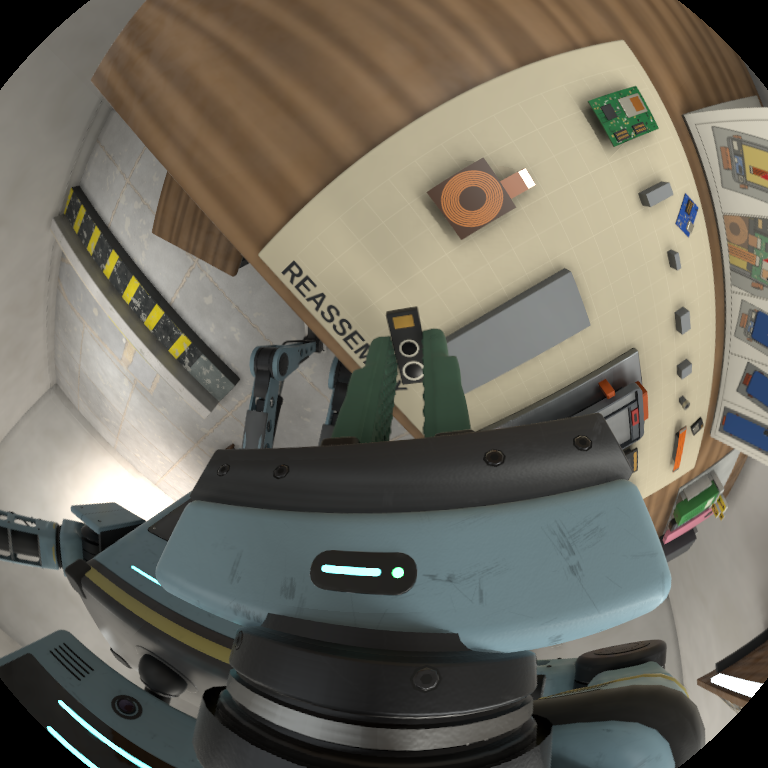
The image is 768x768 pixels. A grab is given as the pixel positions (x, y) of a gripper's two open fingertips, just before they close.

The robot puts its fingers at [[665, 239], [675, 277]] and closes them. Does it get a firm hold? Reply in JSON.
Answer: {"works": true}

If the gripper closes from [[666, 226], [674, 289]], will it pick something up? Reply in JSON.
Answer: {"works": true}

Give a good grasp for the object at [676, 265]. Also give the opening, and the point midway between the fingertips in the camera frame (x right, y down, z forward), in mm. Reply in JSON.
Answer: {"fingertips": [[660, 265], [681, 252]], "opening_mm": 28, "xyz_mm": [223, -97, 132]}

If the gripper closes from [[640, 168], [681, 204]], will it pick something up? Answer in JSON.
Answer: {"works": false, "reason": "slips"}

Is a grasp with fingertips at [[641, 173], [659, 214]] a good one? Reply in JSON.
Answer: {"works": true}

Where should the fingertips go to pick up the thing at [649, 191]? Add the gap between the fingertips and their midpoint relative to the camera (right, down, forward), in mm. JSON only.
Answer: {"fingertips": [[645, 172], [659, 213]], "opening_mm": 33, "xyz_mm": [190, -134, 109]}

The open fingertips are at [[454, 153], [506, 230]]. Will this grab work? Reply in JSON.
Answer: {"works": true}

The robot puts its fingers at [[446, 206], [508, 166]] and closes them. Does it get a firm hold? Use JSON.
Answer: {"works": false, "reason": "too_narrow"}

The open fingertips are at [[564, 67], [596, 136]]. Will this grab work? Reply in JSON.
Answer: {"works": false, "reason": "finger_hits_object"}

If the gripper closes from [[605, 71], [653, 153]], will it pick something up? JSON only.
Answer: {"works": true}

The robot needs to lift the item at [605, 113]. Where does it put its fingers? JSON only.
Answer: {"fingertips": [[597, 81], [637, 152]]}

